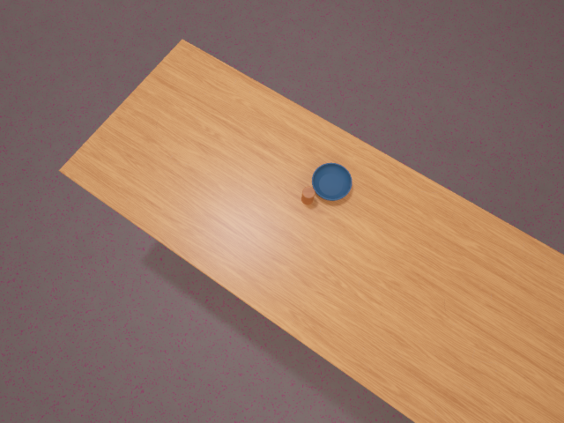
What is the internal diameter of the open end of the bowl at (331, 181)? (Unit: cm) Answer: Approximately 9.2 cm.
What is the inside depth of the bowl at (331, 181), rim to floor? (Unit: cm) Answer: Approximately 2.2 cm.
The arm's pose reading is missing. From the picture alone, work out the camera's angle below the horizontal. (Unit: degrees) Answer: Approximately 72°.
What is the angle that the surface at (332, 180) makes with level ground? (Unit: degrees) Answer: Approximately 0°.
